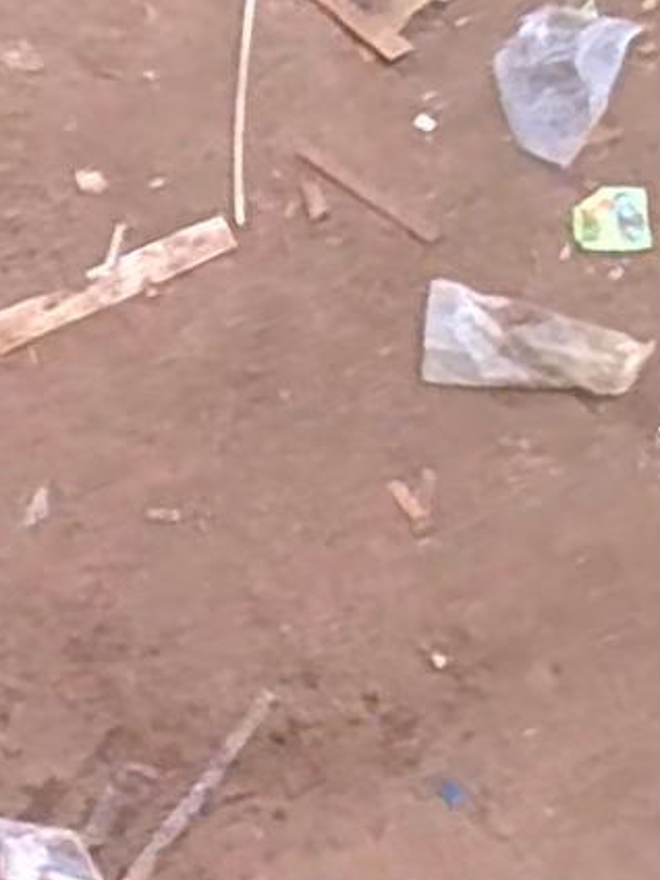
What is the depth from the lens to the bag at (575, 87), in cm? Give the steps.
Opposite edges: (589, 7), (527, 154)
Physical size across the line of sight: about 17.9 cm
Apparent size = sqrt((589 - 527)^2 + (154 - 7)^2) = 160 px
Focal length: about 1390 px
Depth = focal length * physical size / apparent size = 1390 * 17.9 / 160 = 155.5 cm
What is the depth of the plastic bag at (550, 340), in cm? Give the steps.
Opposite edges: (422, 327), (633, 386)
Physical size across the line of sight: about 22.6 cm
Apparent size = sqrt((633 - 422)^2 + (386 - 327)^2) = 219 px
Depth = focal length * physical size / apparent size = 1390 * 22.6 / 219 = 143.4 cm
